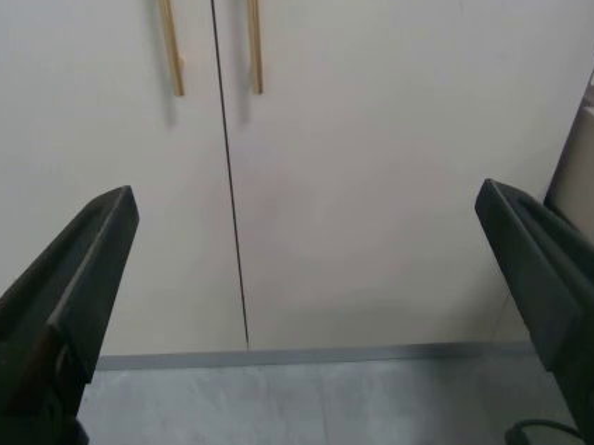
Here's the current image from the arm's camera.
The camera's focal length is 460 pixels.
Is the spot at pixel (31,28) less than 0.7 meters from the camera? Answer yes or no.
Yes.
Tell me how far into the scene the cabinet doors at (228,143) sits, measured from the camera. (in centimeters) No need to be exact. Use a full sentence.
The cabinet doors at (228,143) appears at a camera distance of 52 centimeters.
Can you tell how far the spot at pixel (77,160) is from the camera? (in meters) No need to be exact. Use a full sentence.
Along the camera's viewing axis, the spot at pixel (77,160) is 0.52 meters out.
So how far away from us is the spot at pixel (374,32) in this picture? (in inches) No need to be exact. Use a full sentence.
The camera sees the spot at pixel (374,32) at a depth of 18 inches.
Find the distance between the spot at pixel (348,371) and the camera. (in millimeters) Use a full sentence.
The distance from the camera to the spot at pixel (348,371) is 882 millimeters.
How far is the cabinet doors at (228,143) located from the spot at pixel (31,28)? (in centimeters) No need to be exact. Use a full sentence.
Measured in 3D, the distance from the cabinet doors at (228,143) to the spot at pixel (31,28) is 22 centimeters.
